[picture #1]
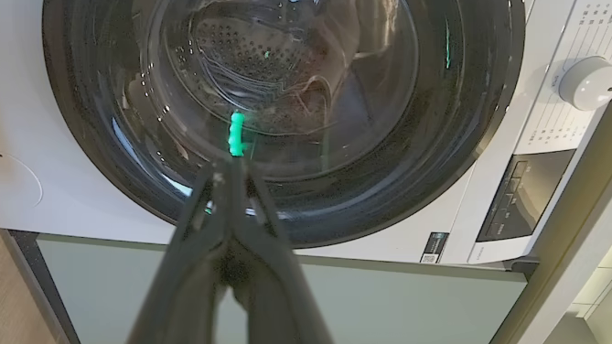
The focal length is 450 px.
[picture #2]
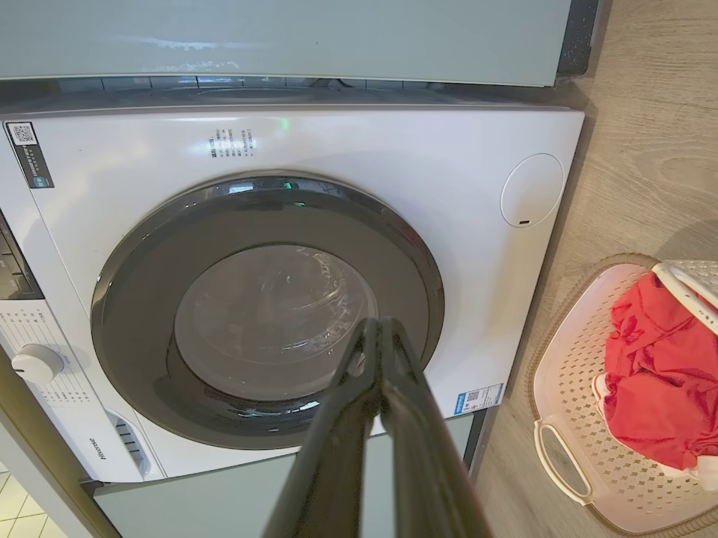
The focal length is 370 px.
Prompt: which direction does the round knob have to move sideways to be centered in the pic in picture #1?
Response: left

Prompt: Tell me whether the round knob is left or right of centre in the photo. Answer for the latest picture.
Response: left

